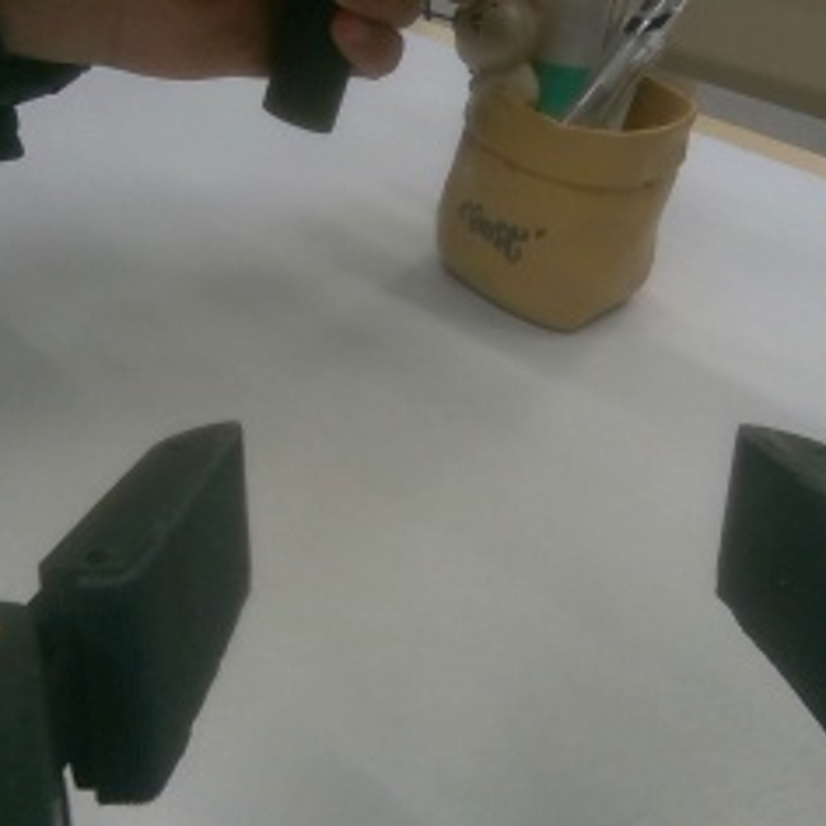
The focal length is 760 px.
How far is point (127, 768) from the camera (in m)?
0.07
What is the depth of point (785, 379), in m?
0.28
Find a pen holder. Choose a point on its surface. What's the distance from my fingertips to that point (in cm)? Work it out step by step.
Where the fingertips would meet: at (475, 464), depth ≈ 11.2 cm
Pen holder: at (558, 187), depth ≈ 25.0 cm
Ahead = object depth − fingertip depth = 25.0 − 11.2 = 13.8 cm
Right of the fingertips ≈ 3.8 cm
Down from the fingertips ≈ -8.3 cm
Distance = √(ahead² + right² + down²) = √(13.8² + 3.8² + (-8.3)²) = 16.5 cm
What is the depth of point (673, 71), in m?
1.68
